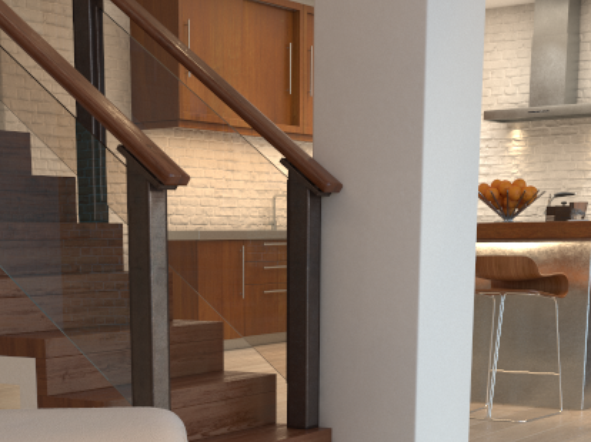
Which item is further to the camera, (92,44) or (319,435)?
(92,44)

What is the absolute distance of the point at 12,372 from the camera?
13.7 ft

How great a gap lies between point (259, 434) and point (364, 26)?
145 cm

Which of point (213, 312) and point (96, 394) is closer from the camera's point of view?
point (96, 394)

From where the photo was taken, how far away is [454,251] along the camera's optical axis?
4697 millimetres

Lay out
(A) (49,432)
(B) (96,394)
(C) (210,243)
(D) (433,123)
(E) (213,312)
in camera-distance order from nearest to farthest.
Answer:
(A) (49,432) → (B) (96,394) → (D) (433,123) → (C) (210,243) → (E) (213,312)

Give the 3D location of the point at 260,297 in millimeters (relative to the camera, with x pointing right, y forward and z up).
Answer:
(-130, 4767, -281)

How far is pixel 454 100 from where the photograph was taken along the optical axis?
4669mm

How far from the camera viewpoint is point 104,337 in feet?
13.2

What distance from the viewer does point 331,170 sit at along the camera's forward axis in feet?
15.3

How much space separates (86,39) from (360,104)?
123 centimetres

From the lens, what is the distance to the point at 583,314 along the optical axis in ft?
20.8

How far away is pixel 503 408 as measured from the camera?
640 cm

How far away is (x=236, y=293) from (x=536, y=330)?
2194 millimetres

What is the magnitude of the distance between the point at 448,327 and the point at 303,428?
647mm

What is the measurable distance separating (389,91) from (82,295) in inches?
51.0

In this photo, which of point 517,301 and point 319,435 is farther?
point 517,301

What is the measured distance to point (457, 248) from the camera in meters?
4.72

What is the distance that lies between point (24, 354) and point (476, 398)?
3.14 m

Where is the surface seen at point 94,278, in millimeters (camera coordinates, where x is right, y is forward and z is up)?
(-639, 4032, -177)

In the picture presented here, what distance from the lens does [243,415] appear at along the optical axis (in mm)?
4603

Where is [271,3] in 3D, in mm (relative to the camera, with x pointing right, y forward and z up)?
(-203, 10627, 1661)

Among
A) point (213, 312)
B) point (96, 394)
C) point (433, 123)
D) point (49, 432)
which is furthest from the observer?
point (213, 312)
